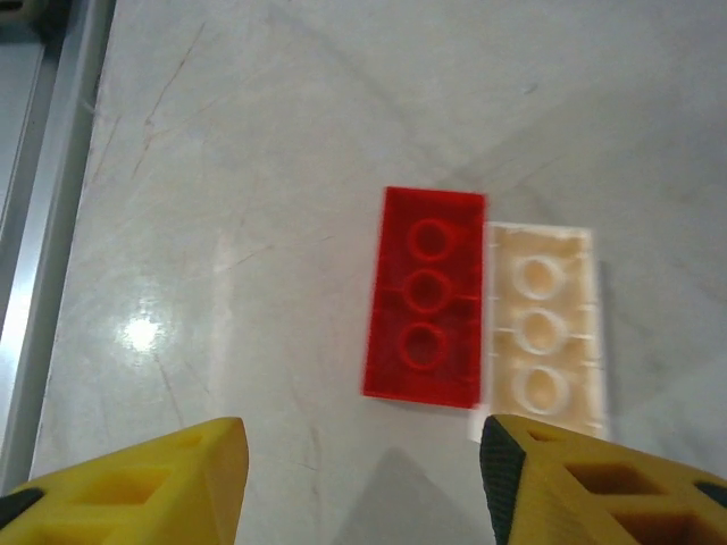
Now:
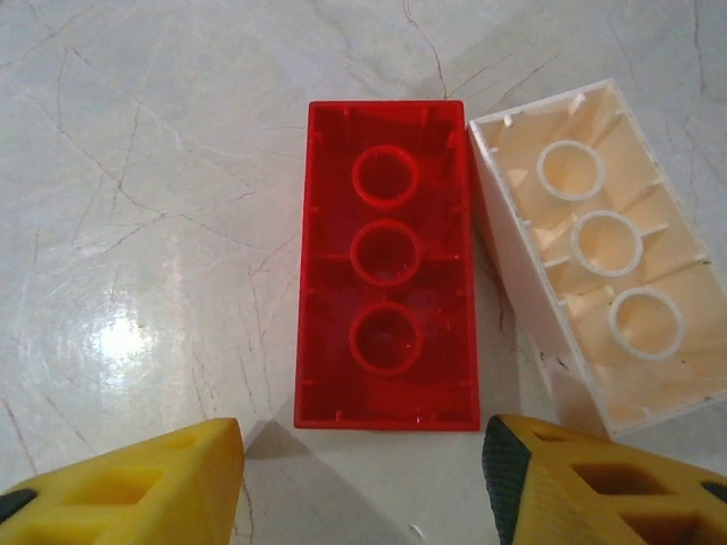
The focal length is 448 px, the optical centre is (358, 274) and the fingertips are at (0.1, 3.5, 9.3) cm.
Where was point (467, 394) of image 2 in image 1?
[472, 387]
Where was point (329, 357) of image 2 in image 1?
[384, 353]
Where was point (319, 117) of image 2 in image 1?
[391, 197]
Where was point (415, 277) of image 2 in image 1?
[444, 308]
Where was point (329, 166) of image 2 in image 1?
[393, 228]
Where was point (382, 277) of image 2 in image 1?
[423, 306]
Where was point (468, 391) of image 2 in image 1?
[473, 385]
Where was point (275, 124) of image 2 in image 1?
[354, 188]
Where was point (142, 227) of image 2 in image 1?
[255, 254]
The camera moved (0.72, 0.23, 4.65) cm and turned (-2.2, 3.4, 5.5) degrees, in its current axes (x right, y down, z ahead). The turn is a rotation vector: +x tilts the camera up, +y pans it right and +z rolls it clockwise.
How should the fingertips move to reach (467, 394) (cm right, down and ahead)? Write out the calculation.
Match in image 1: (472, 387)
Lens distortion: small
With the camera's turn undone = (472, 387) rotated by (2.2, -3.4, -5.5) degrees = (452, 358)
Parallax in y = 358 - 394 = -36 px
Pixels from centre = 358 - 274 = 84 px
Depth = (focal length * move down - pixels from centre * move ahead) / parallax = (448 * 0.23 - 84 * 4.65) / (-36) = (103.04 - 390.6) / (-36) = -287.56 / (-36) = 8.0 cm
Right of the camera = (x - centre x) * depth / focal length = (467 - 358) * 8.0 / 448 = 1.9 cm
Down from the camera = (y - centre y) * depth / focal length = (394 - 274) * 8.0 / 448 = 2.1 cm
From the fingertips = (right, down, depth) - fingertips = (1.9, 2.1, 8.0) - (0.1, 3.5, 9.3) = (1.8, -1.4, -1.3) cm
Would closing now pinch that exact spot? maybe
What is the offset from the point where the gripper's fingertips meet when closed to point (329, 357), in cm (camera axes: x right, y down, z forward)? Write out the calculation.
Match in image 1: (384, 353)
Lens distortion: small
With the camera's turn undone = (384, 353) rotated by (2.2, -3.4, -5.5) degrees = (364, 334)
Parallax in x = 364 - 329 = 35 px
Pixels from centre = 364 - 358 = 6 px
Depth = (focal length * move right - pixels from centre * move ahead) / parallax = (448 * 0.72 - 6 * 4.65) / 35 = (322.56 - 27.9) / 35 = 294.66 / 35 = 8.4 cm
Right of the camera = (x - centre x) * depth / focal length = (329 - 358) * 8.4 / 448 = -0.5 cm
Down from the camera = (y - centre y) * depth / focal length = (357 - 274) * 8.4 / 448 = 1.6 cm
From the fingertips = (right, down, depth) - fingertips = (-0.5, 1.6, 8.4) - (0.1, 3.5, 9.3) = (-0.6, -1.9, -0.9) cm
Would closing now pinch that exact spot? no
